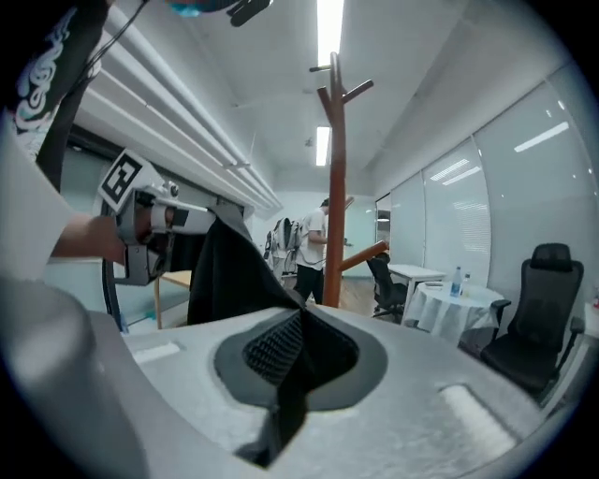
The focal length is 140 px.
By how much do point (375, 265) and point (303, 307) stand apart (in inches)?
74.26

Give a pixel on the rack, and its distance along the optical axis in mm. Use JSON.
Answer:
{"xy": [336, 178], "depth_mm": 266}

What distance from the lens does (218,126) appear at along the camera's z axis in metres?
1.037

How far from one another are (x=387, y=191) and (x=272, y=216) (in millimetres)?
3268

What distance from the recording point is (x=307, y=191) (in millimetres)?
4182

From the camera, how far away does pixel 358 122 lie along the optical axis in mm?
2276

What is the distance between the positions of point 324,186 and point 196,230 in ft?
14.291

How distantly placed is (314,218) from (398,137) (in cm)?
297.4

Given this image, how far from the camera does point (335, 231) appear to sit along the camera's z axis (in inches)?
10.31

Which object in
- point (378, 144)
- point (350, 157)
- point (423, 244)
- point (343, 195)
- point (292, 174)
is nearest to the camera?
point (343, 195)

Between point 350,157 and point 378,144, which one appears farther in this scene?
point 350,157

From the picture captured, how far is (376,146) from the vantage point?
2.943 metres

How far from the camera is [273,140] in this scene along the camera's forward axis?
2.903 meters

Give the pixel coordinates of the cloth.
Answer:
(232,272)

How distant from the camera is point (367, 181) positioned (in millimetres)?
4115

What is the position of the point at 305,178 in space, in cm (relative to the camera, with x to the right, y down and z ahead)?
(10.0, -175.9, 419.6)

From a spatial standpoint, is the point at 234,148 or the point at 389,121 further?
the point at 389,121

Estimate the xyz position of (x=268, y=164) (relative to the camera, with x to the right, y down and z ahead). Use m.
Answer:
(-0.946, -1.962, 3.621)

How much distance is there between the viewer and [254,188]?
2.752 metres
